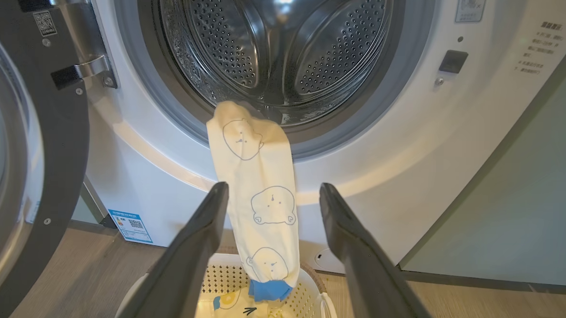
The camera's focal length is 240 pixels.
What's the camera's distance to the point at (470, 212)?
I'd say 377 mm.
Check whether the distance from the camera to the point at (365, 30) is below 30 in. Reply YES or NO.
YES
